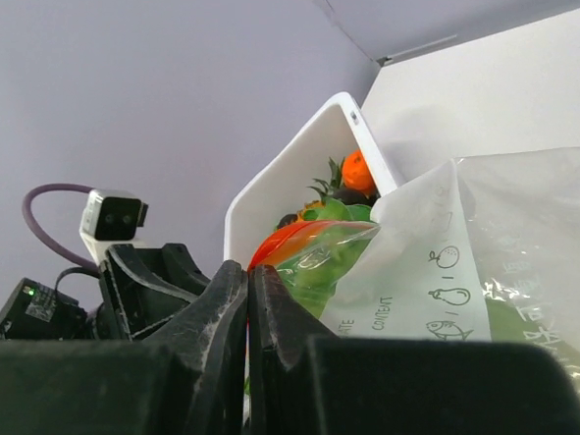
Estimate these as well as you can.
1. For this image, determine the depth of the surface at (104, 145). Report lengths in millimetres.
669
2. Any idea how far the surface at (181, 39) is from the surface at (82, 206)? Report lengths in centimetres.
32.3
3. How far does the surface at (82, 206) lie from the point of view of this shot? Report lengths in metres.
0.666
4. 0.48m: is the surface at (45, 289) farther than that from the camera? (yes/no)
No.
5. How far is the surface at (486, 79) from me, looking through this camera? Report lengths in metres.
0.652
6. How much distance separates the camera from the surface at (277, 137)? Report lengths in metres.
0.829
